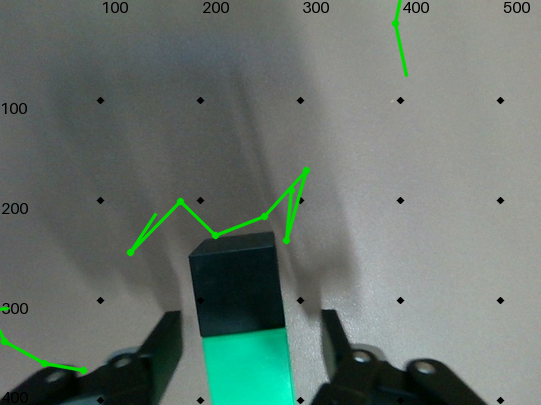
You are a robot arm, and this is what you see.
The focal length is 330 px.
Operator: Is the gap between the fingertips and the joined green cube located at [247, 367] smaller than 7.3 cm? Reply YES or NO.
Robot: YES
